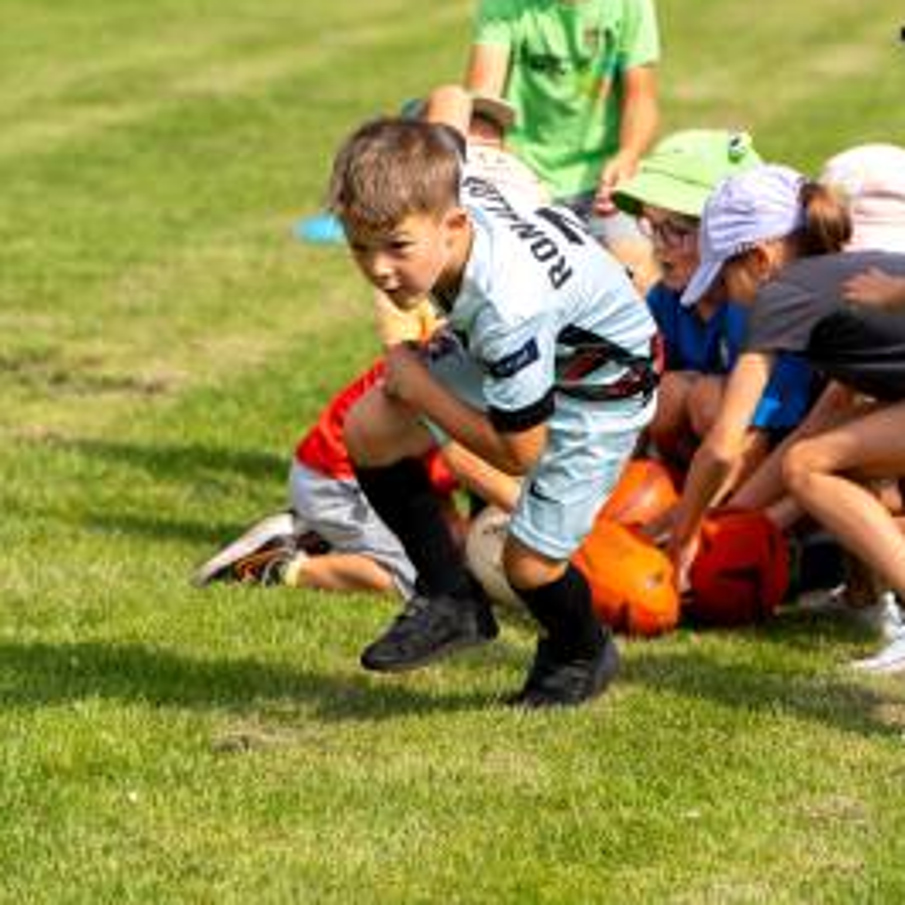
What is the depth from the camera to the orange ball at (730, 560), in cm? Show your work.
Edge pixels: (736, 508), (736, 626)
Real size parallel to the image plane ~ 29.7 cm
Apparent size = 626 - 508 = 118 px
Focal length ~ 6870 px
Distance from the camera = focal length * real size / apparent size = 6870 * 29.7 / 118 = 1729.1 cm
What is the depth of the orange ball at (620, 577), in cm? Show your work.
Edge pixels: (624, 523), (624, 636)
Real size parallel to the image plane ~ 28.0 cm
Apparent size = 636 - 523 = 113 px
Distance from the camera = focal length * real size / apparent size = 6870 * 28.0 / 113 = 1702.3 cm
